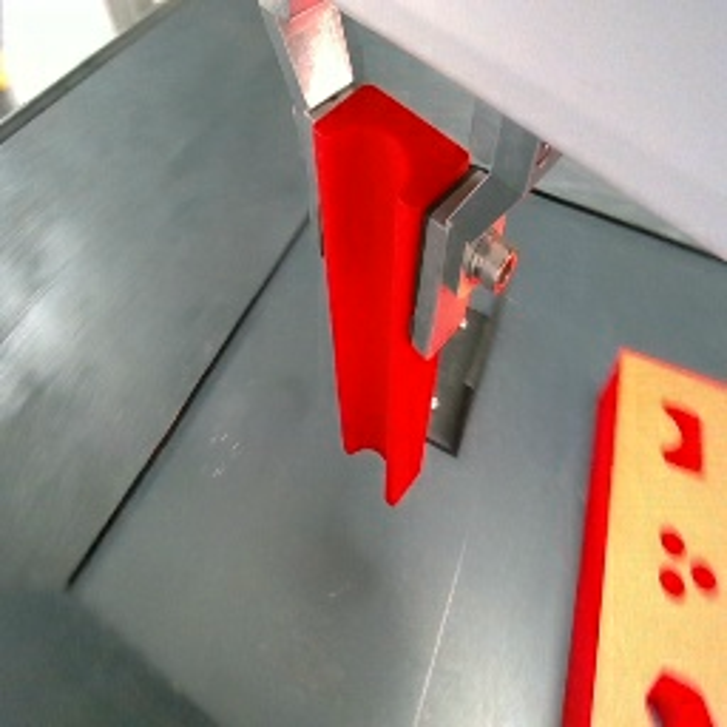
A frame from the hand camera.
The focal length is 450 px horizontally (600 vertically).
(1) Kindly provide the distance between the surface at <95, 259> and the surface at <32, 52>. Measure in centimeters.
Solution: About 19.7cm.
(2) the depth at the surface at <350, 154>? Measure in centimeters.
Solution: Approximately 13.1cm.
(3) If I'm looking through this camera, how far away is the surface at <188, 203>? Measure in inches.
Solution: I'd say 16.4in.
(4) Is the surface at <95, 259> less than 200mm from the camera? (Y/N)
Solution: N
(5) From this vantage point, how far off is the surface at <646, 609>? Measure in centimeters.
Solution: Roughly 25.9cm from the viewpoint.
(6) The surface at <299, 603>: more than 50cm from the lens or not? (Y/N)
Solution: N
